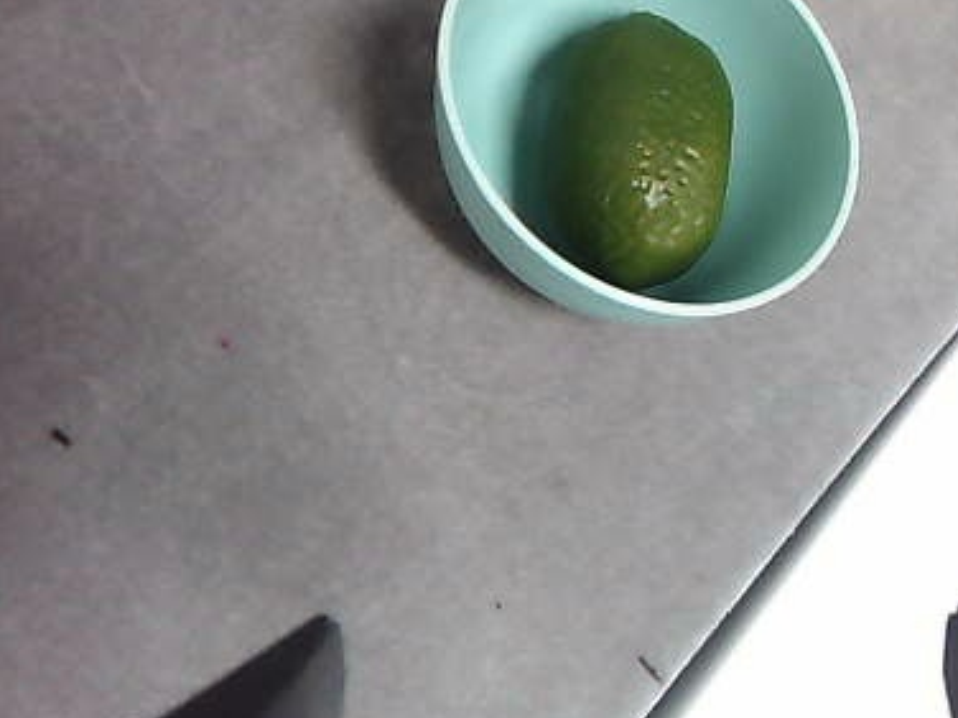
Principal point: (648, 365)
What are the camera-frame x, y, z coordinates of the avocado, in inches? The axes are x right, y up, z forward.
(-0.1, 2.3, 12.0)

